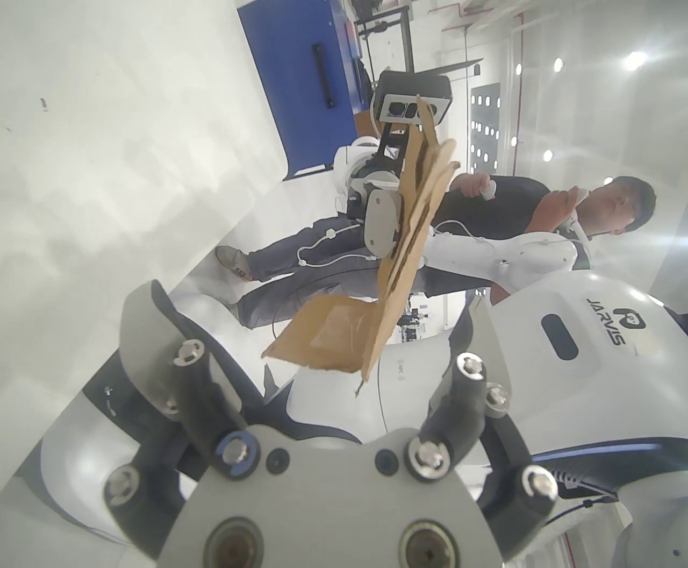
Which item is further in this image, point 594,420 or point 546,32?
point 546,32

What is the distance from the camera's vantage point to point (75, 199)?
220 millimetres

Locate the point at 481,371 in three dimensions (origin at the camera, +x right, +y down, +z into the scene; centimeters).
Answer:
(4.7, 2.8, 8.1)

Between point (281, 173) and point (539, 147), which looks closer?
point (281, 173)

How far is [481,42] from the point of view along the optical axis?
16.287ft

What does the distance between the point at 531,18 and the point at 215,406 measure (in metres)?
8.03

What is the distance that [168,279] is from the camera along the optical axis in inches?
12.19

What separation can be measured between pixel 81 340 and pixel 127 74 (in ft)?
0.98

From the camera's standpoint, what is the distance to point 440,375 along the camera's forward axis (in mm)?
410

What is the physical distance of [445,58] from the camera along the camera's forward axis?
16.926ft

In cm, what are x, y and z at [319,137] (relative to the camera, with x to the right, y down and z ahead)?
(-4.2, -41.4, 72.3)

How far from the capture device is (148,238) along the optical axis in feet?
0.95

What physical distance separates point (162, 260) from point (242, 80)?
45.5cm

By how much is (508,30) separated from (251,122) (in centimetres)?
747.5

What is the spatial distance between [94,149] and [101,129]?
0.03m

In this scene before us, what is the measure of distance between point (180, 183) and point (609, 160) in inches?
230.43

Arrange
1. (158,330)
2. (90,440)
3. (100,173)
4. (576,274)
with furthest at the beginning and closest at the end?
(90,440) > (576,274) > (100,173) > (158,330)

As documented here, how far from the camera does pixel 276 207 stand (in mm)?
1953

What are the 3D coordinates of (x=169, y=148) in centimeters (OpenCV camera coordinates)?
(-21.8, -17.8, 32.9)

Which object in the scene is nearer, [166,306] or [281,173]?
[166,306]

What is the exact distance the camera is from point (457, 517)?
54 mm

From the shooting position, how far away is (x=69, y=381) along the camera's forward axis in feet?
0.66

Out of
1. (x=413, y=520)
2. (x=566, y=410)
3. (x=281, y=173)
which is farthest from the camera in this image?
(x=281, y=173)
